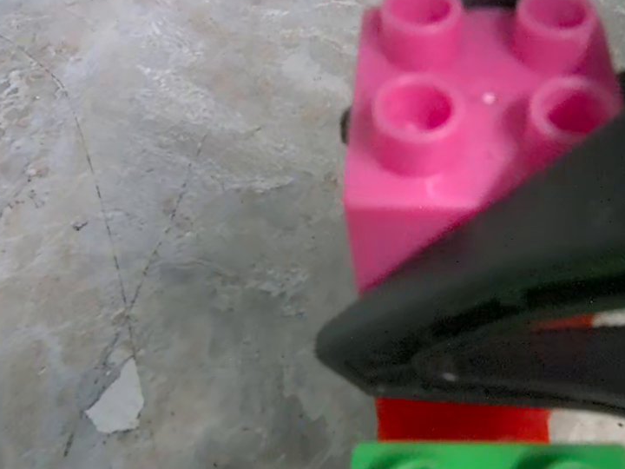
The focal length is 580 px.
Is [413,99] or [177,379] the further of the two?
[177,379]

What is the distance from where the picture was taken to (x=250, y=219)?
214 mm

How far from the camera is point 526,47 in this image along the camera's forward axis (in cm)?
6.4

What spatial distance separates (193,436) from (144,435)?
1.3cm

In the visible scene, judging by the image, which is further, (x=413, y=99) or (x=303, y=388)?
(x=303, y=388)

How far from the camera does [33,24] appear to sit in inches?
11.86

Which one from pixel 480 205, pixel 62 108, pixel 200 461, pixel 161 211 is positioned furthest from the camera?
pixel 62 108

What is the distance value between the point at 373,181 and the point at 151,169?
18.6 centimetres

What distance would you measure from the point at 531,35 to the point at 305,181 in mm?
160

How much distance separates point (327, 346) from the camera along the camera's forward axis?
0.258 ft

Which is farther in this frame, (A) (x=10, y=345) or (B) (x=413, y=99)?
(A) (x=10, y=345)

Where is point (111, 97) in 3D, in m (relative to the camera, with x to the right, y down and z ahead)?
(-0.076, -0.050, 0.264)

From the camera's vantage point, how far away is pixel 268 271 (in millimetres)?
199

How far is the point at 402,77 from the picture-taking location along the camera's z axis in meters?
0.062

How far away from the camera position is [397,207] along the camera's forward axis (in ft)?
0.197

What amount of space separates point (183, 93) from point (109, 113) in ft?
0.093

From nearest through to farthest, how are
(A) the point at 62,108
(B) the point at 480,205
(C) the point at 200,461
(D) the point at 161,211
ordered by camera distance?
(B) the point at 480,205, (C) the point at 200,461, (D) the point at 161,211, (A) the point at 62,108

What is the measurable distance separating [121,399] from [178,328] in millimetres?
24

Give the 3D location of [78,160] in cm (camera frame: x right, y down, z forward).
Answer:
(-8.2, -2.5, 24.4)

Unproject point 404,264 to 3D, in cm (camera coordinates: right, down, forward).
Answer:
(1.1, 0.3, 6.5)

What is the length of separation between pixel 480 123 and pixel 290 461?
12.2 centimetres

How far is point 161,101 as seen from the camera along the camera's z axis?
258mm

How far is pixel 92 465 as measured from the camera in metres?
0.171
